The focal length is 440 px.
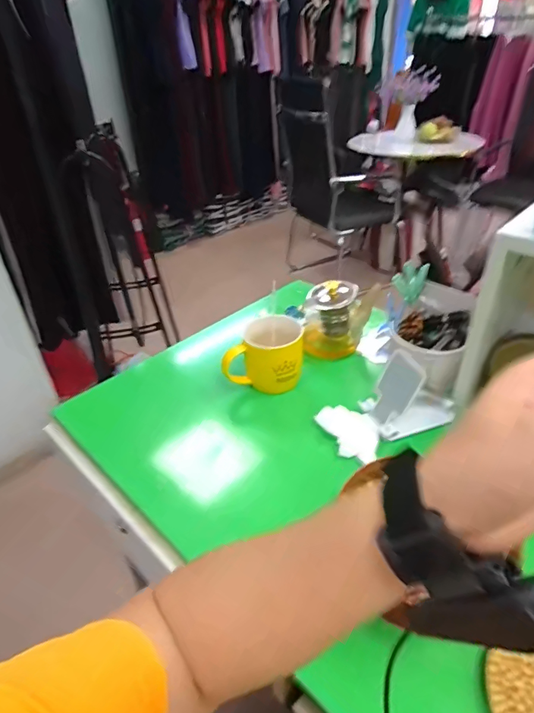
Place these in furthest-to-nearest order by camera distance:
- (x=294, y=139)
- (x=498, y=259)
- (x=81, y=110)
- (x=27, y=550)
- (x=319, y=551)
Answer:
(x=294, y=139) → (x=27, y=550) → (x=81, y=110) → (x=498, y=259) → (x=319, y=551)

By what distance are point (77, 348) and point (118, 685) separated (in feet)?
5.128

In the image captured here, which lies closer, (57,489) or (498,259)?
(498,259)

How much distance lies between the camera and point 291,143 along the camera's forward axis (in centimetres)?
214.0

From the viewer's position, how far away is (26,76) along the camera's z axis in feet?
3.587

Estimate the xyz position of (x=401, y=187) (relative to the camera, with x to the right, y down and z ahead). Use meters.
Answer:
(0.648, -0.818, 2.135)

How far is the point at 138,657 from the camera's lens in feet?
0.817

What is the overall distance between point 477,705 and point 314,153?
227.3 cm

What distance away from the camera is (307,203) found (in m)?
2.335

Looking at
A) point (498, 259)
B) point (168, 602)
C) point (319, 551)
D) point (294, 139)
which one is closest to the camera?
point (319, 551)

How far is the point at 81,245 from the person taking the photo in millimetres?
1391

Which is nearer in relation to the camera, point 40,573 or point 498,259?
point 498,259

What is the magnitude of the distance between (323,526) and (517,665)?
0.255 m

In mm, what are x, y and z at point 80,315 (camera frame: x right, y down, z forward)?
(-680, -148, 1609)

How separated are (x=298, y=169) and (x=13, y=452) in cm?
178.0

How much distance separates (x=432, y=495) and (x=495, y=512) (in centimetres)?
2.7

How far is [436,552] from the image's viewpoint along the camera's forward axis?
199 millimetres

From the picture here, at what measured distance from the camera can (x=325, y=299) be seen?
71.6 cm

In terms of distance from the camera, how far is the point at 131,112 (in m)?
2.372

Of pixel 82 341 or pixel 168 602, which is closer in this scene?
pixel 168 602

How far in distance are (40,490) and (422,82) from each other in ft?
7.654

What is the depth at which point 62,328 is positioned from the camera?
1.600 m

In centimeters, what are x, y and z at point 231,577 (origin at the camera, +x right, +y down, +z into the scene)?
(-2.3, 13.9, 27.7)
